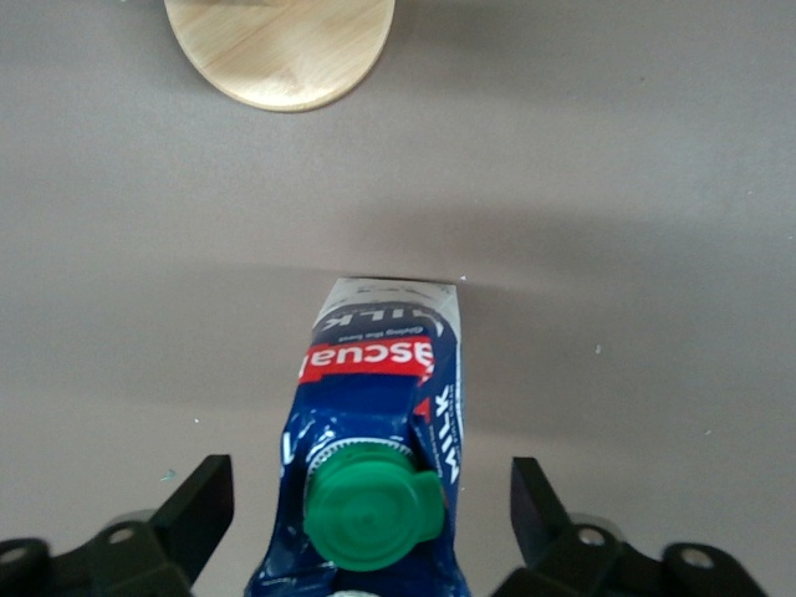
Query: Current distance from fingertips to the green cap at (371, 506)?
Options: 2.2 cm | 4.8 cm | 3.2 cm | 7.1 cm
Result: 4.8 cm
